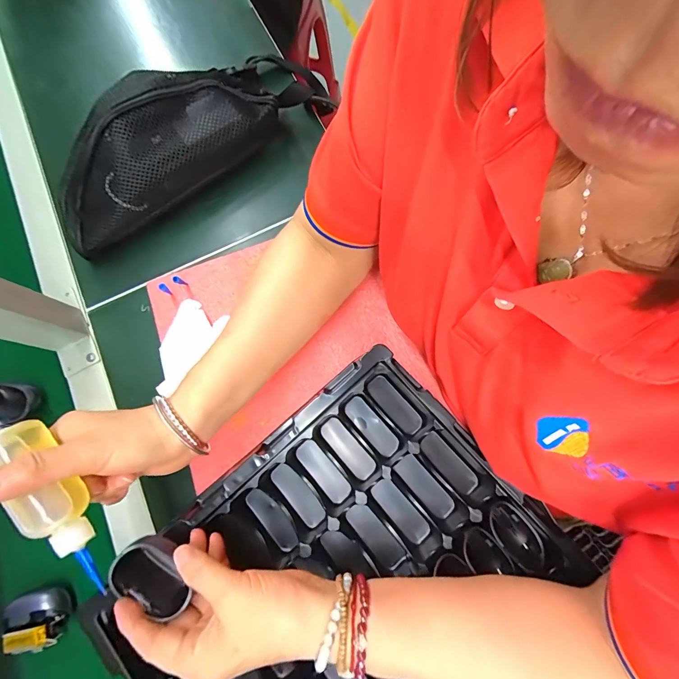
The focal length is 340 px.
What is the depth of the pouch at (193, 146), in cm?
38.4
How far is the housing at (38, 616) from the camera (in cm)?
29.9
